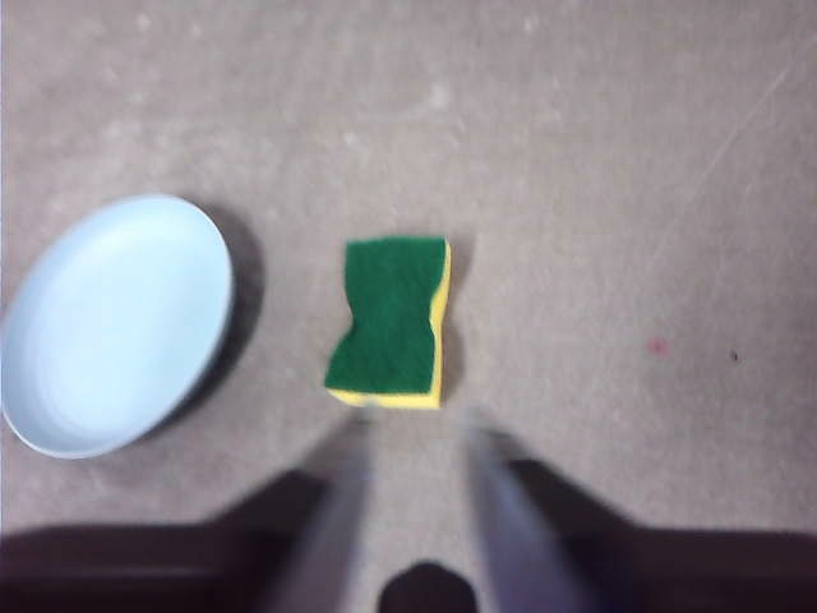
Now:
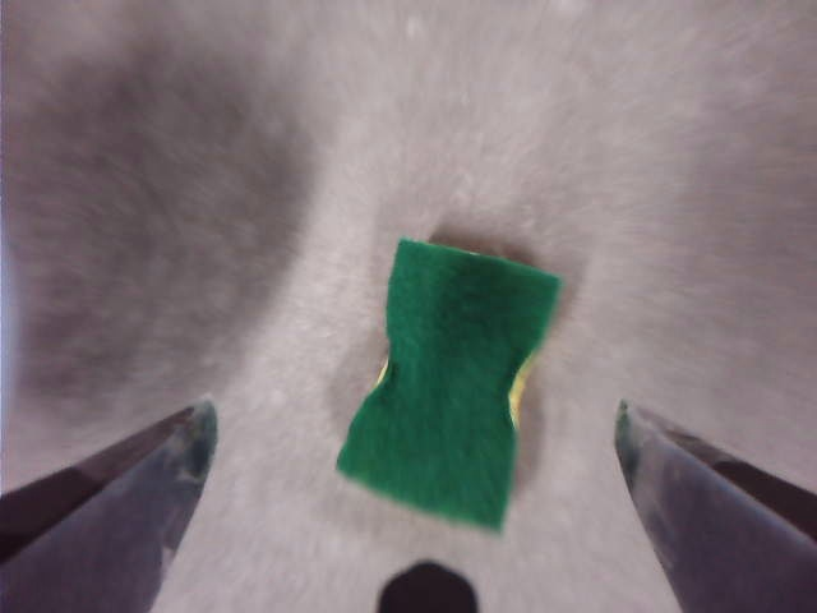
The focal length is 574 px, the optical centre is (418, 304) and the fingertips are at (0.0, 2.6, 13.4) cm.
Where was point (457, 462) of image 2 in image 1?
[397, 358]
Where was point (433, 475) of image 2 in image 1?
[383, 369]
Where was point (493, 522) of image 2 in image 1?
[424, 388]
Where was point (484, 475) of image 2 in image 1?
[414, 361]
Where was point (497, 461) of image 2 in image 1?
[422, 353]
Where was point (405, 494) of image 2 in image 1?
[367, 385]
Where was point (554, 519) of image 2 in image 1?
[477, 398]
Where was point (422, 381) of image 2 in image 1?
[370, 319]
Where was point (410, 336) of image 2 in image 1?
[359, 296]
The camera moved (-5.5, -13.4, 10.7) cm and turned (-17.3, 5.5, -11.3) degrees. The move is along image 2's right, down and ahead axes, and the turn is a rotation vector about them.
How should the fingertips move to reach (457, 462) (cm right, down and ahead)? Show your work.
Same point in image 1: (397, 358)
Lens distortion: small
Corrected for the turn = (397, 358) rotated by (17.3, -5.5, 11.3) degrees = (347, 173)
Shift in y = 173 − 462 = -289 px
Pixels from centre = 173 − 304 = -131 px
Depth = (focal length × move down − pixels from centre × move ahead) ÷ shift = (574 × (-13.4) − (-131) × 10.7) ÷ (-289) = (-7691.6 − (-1401.7)) ÷ (-289) = -6289.9 ÷ (-289) = 21.8 cm
Right of the camera = (x − centre x) × depth ÷ focal length = (457 − 418) × 21.8 ÷ 574 = 1.5 cm
Down from the camera = (y − centre y) × depth ÷ focal length = (462 − 304) × 21.8 ÷ 574 = 6.0 cm
Offset = (right, down, depth) − fingertips = (1.5, 6.0, 21.8) − (0.0, 2.6, 13.4) = (1.5, 3.4, 8.4) cm
Between the fingers? no
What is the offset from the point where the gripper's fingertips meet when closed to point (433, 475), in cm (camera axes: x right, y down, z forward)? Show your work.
Same point in image 1: (383, 369)
Lens distortion: small
Corrected for the turn = (383, 369) rotated by (17.3, -5.5, 11.3) degrees = (331, 181)
Shift in y = 181 − 475 = -294 px
Pixels from centre = 181 − 304 = -123 px
Depth = (focal length × move down − pixels from centre × move ahead) ÷ shift = (574 × (-13.4) − (-123) × 10.7) ÷ (-294) = (-7691.6 − (-1316.1)) ÷ (-294) = -6375.5 ÷ (-294) = 21.7 cm
Right of the camera = (x − centre x) × depth ÷ focal length = (433 − 418) × 21.7 ÷ 574 = 0.6 cm
Down from the camera = (y − centre y) × depth ÷ focal length = (475 − 304) × 21.7 ÷ 574 = 6.5 cm
Offset = (right, down, depth) − fingertips = (0.6, 6.5, 21.7) − (0.0, 2.6, 13.4) = (0.6, 3.9, 8.3) cm
Between the fingers? no
